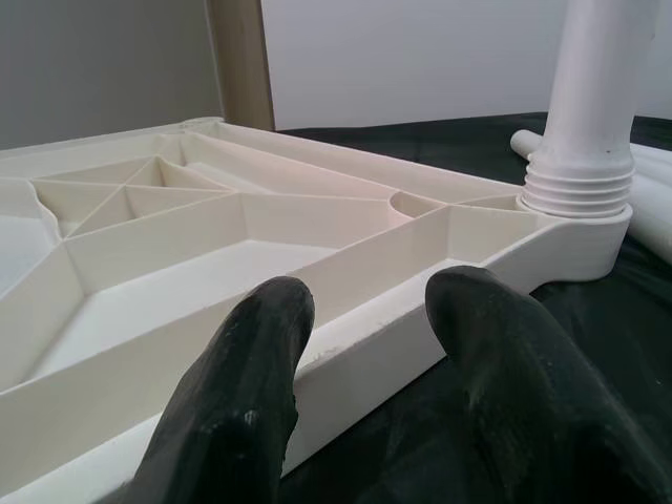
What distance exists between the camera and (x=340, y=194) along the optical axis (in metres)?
0.279

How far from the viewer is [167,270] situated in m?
0.246

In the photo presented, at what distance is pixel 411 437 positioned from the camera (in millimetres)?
134

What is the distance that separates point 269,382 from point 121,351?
0.082 metres

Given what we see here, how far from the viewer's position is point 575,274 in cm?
20.8

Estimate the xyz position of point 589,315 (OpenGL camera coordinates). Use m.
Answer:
(0.115, -0.030, -0.186)

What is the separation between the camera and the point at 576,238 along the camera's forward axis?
19.8cm

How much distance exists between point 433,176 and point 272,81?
1.833 ft

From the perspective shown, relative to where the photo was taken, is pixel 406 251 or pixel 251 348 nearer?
pixel 251 348

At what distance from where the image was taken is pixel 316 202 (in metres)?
0.245

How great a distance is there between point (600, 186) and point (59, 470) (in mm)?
230

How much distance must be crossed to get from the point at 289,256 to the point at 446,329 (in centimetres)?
16.9

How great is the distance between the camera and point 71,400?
11.7 cm

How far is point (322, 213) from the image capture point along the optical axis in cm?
24.7

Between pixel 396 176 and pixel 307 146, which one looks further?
pixel 307 146

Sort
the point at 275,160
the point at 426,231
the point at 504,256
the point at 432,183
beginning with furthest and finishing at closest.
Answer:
the point at 275,160, the point at 432,183, the point at 426,231, the point at 504,256

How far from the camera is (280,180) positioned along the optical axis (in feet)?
1.088

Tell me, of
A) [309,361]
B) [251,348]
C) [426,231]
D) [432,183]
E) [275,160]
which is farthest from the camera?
[275,160]

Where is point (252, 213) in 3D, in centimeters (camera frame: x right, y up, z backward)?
(-5.2, 2.2, -26.6)

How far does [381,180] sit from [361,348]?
0.183 metres

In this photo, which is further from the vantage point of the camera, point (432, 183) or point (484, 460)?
point (432, 183)

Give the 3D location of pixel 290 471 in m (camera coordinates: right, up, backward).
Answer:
(-0.013, -0.067, -0.125)

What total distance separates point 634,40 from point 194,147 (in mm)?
390
